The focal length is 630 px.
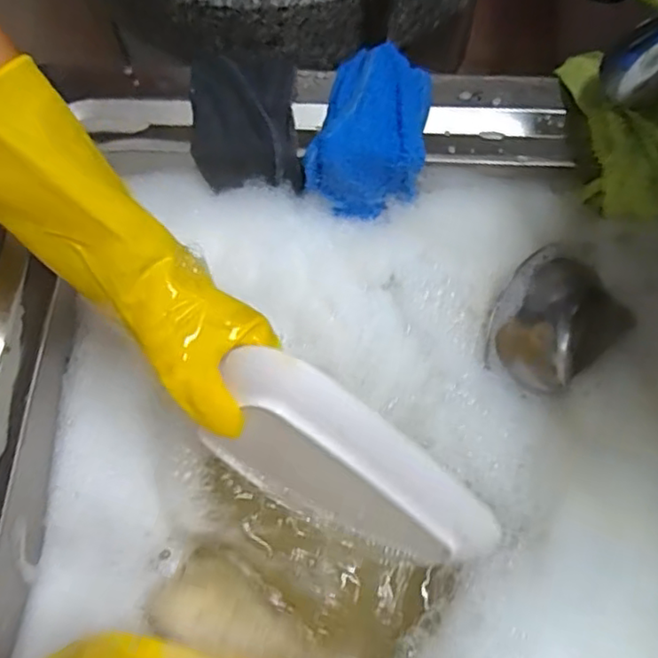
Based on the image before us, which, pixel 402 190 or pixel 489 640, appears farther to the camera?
pixel 402 190

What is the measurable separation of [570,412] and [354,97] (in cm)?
27.2

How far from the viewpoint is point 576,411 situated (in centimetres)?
43.9

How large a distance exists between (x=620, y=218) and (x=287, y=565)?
34.2cm

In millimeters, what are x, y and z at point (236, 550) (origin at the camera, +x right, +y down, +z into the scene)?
(-64, 153, 436)

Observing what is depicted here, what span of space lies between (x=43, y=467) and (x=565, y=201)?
42.8 centimetres

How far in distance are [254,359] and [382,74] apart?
0.787ft

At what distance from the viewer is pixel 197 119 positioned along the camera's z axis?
0.476 m

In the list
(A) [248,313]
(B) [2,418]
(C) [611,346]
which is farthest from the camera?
(C) [611,346]

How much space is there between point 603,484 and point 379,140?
0.281 meters

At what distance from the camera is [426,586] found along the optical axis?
0.434 m

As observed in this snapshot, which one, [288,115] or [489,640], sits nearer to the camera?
[489,640]

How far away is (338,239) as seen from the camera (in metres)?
0.495

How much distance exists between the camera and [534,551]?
1.330ft

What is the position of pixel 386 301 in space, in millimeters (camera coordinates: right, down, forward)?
(45, -22, 492)

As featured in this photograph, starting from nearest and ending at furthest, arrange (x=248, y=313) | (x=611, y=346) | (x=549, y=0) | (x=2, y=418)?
(x=248, y=313)
(x=2, y=418)
(x=611, y=346)
(x=549, y=0)

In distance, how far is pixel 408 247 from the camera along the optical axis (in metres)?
0.488

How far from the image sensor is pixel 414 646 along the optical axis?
0.416 m

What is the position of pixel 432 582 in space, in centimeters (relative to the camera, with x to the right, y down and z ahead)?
(7.1, 17.4, 43.4)

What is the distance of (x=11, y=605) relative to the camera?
0.403 metres

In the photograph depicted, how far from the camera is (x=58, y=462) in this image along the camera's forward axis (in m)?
0.453

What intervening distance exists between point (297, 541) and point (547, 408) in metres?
0.199

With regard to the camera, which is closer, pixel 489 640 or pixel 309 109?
pixel 489 640
